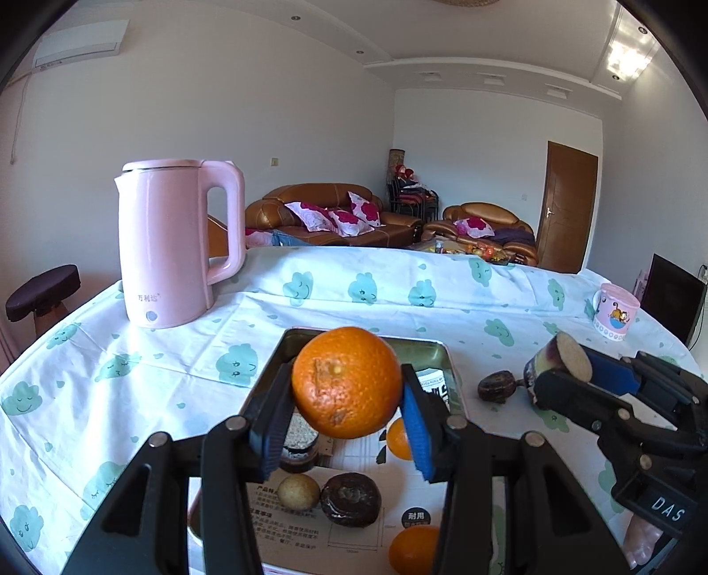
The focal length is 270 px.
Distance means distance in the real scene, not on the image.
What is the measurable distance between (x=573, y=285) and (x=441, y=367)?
1.440 ft

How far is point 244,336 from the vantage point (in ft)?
0.979

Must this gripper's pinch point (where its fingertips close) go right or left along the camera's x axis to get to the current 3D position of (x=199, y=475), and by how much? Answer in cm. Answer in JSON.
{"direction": "left", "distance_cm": 4.5}

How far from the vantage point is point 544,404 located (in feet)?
0.321

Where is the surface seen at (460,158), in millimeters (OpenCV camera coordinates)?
(1791, -2269, 3549)

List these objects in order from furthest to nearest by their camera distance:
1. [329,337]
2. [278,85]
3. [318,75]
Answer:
1. [318,75]
2. [278,85]
3. [329,337]

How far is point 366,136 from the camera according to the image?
3439 millimetres

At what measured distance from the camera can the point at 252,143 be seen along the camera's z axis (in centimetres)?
213.3

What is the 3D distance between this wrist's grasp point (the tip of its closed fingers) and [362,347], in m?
0.036

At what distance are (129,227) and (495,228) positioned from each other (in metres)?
3.766

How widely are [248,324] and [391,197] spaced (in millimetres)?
3996

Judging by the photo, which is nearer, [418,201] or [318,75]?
[318,75]

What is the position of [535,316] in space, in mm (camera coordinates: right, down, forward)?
(331, 24, 391)

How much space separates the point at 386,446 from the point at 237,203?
319 millimetres

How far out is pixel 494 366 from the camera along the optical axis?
274mm

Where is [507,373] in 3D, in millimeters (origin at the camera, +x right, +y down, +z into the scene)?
(161, 70, 229)

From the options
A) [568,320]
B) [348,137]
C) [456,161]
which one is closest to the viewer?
[568,320]

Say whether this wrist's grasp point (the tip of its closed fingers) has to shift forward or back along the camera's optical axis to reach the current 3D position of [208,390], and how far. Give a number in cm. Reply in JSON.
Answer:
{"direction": "forward", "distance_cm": 8.7}

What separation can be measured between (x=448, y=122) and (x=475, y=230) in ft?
6.736

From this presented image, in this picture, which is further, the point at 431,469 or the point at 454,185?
the point at 454,185

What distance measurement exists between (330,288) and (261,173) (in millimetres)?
2444

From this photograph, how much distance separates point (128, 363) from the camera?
0.226 m

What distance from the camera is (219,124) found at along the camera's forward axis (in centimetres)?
179.0

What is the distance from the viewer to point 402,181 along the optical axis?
3.700 meters

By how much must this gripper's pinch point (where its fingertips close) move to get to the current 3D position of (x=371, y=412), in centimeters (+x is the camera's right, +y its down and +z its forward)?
(0.9, 0.4, -3.9)

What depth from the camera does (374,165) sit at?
12.449ft

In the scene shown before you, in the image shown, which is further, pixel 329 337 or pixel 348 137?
pixel 348 137
